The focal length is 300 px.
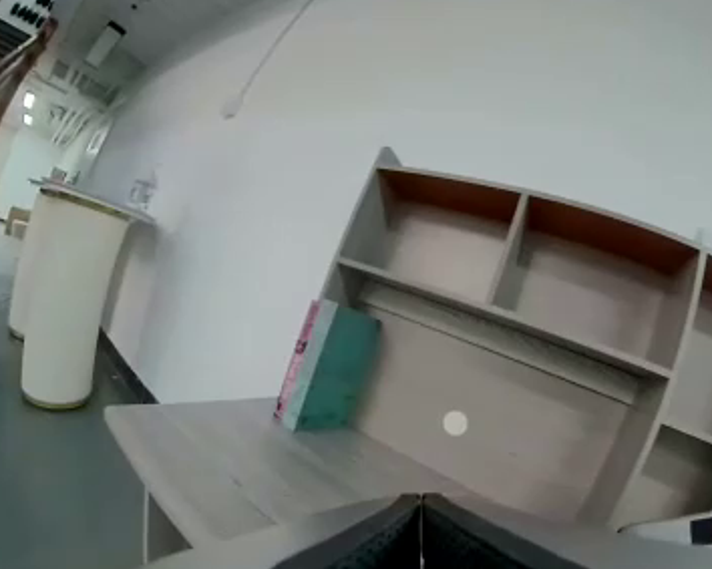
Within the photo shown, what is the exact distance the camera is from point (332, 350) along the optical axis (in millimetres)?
556

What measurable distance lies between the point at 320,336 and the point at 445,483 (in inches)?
14.41

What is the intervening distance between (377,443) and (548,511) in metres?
0.378

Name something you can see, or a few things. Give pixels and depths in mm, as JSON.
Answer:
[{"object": "teal book", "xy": [330, 364], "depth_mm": 560}, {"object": "desk", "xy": [220, 455], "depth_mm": 369}]

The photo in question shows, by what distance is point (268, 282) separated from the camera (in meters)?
0.891

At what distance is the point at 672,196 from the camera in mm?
425

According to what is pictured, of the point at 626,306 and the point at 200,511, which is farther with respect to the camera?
the point at 626,306

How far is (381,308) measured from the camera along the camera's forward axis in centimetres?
67.4

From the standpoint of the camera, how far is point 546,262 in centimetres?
53.1

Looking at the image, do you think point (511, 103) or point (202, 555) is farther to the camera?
point (511, 103)

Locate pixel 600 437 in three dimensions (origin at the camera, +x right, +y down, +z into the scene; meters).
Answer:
(0.434, 0.261, 0.385)

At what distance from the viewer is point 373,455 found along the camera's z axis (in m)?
0.519

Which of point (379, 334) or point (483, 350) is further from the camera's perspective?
point (379, 334)

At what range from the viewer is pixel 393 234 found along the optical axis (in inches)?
28.38

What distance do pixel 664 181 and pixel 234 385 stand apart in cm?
120.7

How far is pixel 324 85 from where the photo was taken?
104.2 cm

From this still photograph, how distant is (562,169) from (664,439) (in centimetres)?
58.8

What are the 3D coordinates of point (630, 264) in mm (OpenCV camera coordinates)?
(515, -64, 444)
